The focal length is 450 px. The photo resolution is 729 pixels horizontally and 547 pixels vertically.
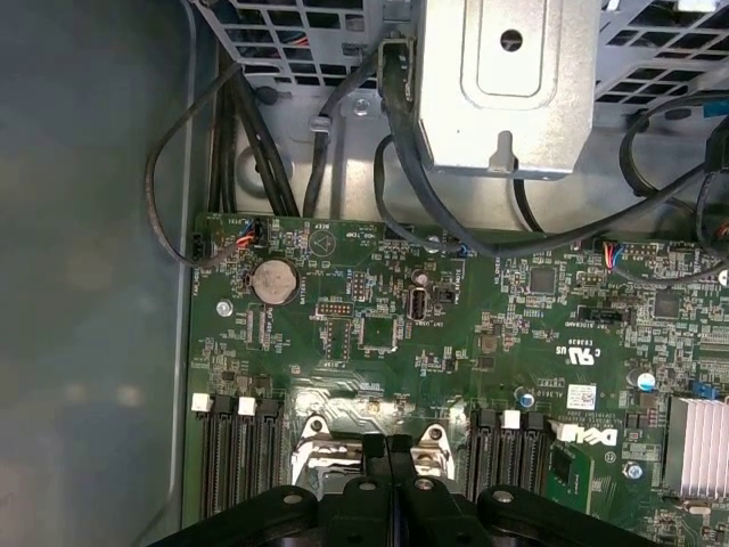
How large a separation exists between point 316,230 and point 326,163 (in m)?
0.04

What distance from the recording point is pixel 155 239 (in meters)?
0.18

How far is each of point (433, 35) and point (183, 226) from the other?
5.29 inches

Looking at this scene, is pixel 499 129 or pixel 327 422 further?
pixel 327 422

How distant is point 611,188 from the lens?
0.717 feet

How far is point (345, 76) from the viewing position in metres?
0.20

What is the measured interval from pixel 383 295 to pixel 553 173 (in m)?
0.10

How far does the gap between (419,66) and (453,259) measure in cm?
9.8

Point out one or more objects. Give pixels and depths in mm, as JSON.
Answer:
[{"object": "motherboard", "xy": [377, 341], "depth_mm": 210}, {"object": "grey drive cage", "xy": [506, 81], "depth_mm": 124}]

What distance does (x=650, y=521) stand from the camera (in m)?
0.21

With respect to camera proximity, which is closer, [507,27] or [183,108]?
[507,27]

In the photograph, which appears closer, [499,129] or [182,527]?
[499,129]

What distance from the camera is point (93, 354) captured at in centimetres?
14.4

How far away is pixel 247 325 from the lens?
0.693 ft

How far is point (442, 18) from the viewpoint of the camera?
12.5 centimetres

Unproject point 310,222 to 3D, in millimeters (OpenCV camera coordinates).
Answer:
(-24, -26, 210)

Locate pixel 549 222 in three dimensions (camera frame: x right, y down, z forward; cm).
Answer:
(9.1, -2.7, 21.9)

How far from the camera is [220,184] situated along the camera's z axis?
0.733 ft
